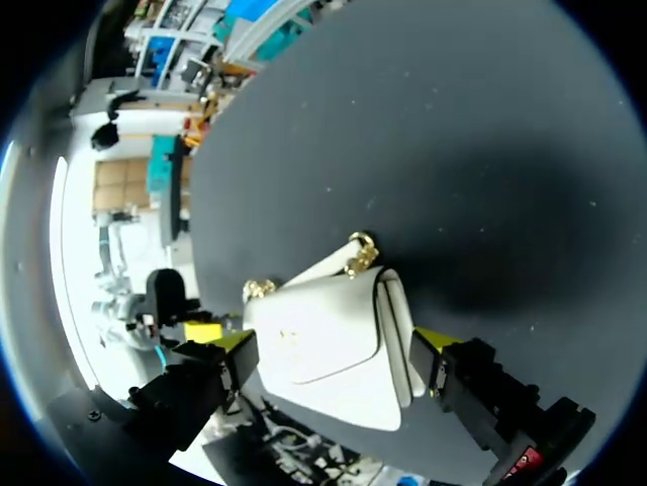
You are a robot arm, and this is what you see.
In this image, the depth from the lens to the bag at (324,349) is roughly 0.156 metres.
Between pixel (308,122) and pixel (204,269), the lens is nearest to pixel (308,122).
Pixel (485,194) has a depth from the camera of 0.121 metres.
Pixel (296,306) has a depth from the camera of 0.179 metres.
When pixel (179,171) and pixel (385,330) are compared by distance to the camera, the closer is pixel (385,330).
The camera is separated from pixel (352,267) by 0.165 metres.
